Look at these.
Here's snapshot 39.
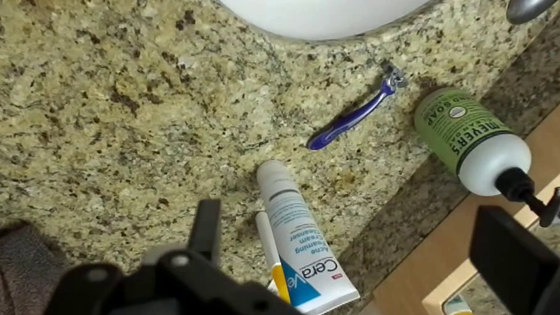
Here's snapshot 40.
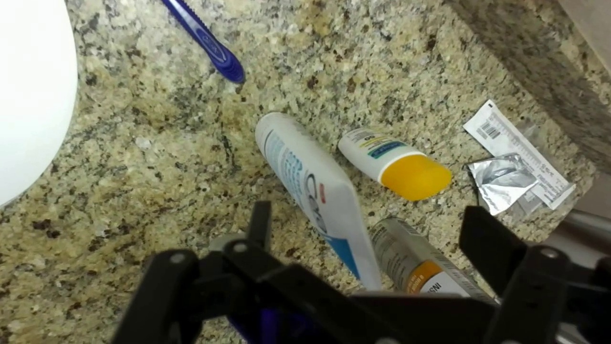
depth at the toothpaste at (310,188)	15.2 cm
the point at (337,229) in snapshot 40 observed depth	14.4 cm
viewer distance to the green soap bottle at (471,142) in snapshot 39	45.1 cm
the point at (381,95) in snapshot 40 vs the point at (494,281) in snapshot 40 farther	the point at (381,95) in snapshot 40
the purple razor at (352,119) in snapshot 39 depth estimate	49.7 cm
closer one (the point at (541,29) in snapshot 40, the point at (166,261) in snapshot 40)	the point at (166,261) in snapshot 40
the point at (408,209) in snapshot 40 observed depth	37.6 cm
